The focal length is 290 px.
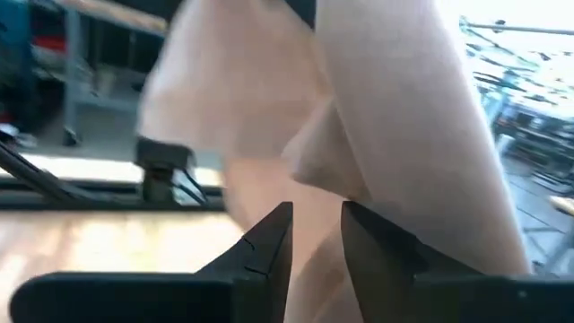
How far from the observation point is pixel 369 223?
8.3 cm

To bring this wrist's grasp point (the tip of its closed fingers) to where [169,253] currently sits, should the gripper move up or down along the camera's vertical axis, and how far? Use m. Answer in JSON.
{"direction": "down", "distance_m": 0.123}

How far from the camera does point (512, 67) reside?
12.957ft

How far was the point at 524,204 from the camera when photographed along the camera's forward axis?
374.7 cm

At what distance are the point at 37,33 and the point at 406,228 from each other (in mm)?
3103

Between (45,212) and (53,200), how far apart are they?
0.020 meters

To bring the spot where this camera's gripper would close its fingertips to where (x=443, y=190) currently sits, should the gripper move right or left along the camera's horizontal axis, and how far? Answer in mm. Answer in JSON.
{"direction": "right", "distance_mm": 31}

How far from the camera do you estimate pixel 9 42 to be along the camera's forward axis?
6.421ft

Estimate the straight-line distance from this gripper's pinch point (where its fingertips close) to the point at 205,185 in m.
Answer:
0.558

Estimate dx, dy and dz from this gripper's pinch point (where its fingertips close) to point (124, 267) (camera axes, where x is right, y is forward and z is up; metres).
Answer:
(-0.241, 0.293, -0.128)

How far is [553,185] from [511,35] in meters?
2.131

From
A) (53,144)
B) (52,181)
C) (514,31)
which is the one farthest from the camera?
(514,31)

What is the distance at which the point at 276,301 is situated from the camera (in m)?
0.065

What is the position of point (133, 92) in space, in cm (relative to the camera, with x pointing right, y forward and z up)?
(-136.3, 252.7, 61.3)

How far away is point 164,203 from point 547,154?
5.108m

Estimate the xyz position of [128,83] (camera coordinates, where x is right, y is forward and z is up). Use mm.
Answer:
(-1490, 2682, 735)

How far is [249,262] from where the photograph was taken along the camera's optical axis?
61 millimetres

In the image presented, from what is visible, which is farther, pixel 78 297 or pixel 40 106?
pixel 40 106

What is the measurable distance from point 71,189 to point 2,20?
2322 millimetres

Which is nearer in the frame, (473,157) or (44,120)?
(473,157)

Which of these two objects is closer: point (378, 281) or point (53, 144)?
point (378, 281)

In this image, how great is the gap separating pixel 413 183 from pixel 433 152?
0.034 ft

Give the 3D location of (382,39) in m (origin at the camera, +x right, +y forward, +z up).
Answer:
(0.024, 0.073, 0.031)

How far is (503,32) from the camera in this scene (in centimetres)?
391.3

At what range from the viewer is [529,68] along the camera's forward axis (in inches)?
151.30

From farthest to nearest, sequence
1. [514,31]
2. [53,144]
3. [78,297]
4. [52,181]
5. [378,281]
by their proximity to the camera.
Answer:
[514,31] > [53,144] > [52,181] > [378,281] > [78,297]

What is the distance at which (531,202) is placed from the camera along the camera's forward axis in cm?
385.1
